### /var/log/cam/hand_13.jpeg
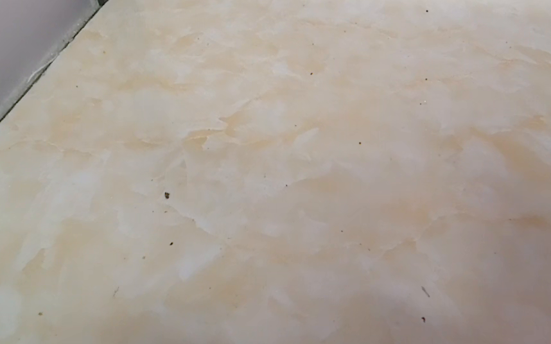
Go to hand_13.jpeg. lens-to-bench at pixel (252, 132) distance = 0.26 meters.
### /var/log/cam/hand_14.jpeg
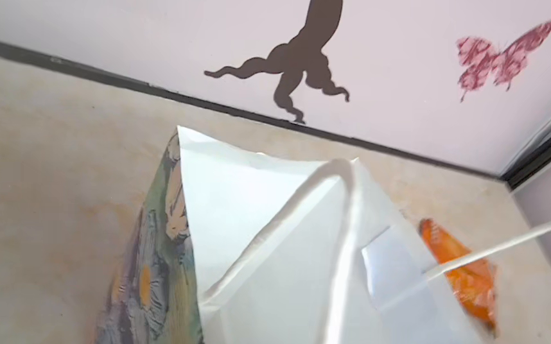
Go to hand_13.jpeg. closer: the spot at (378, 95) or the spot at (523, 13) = The spot at (378, 95).
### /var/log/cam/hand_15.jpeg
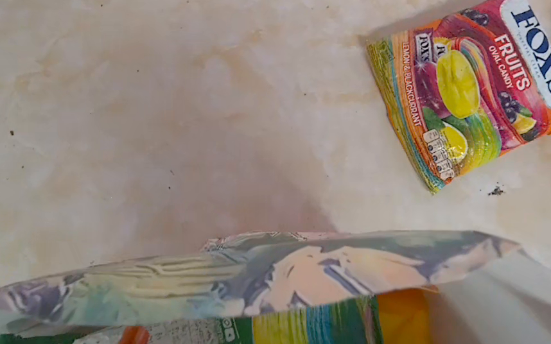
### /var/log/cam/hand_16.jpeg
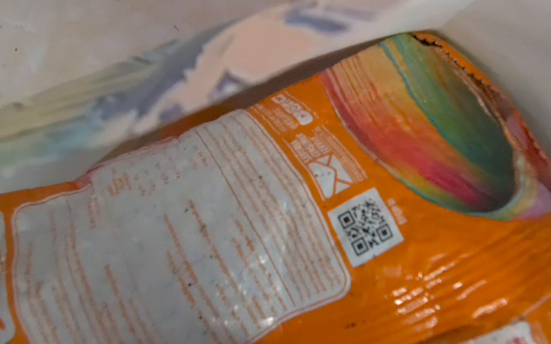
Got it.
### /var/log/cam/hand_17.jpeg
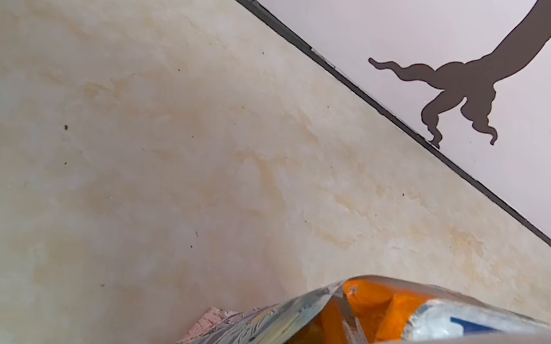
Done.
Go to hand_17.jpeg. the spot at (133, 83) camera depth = 0.40 meters.
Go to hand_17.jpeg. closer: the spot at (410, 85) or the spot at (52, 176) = The spot at (52, 176).
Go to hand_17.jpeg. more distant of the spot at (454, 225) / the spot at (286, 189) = The spot at (454, 225).
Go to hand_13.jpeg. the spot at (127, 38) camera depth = 0.33 meters.
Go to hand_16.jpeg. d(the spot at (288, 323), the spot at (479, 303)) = 0.04 meters.
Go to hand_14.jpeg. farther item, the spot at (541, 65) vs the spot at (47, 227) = The spot at (541, 65).
